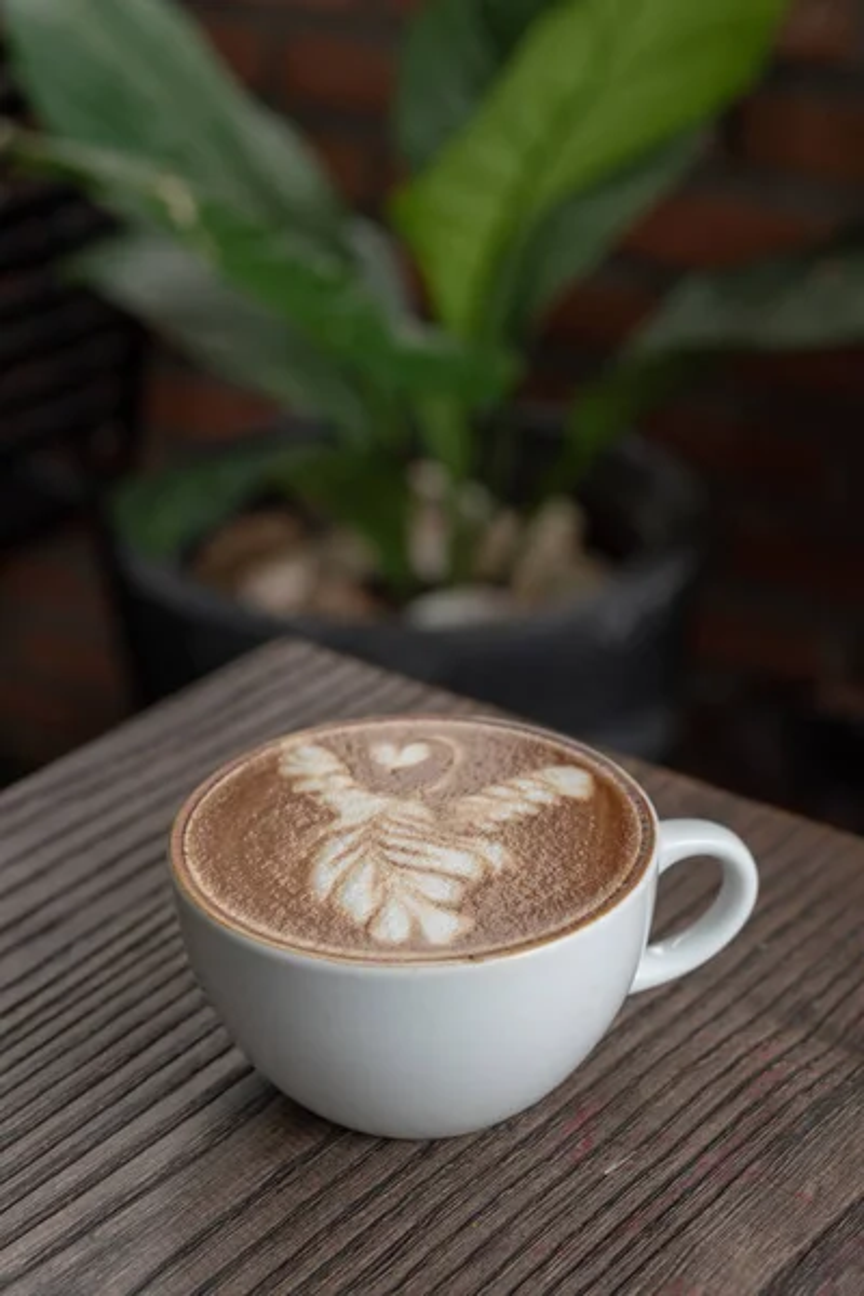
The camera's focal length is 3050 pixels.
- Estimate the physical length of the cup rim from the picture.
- roughly 10.8 cm
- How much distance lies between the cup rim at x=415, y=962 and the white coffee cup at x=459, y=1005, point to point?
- roughly 1.4 cm
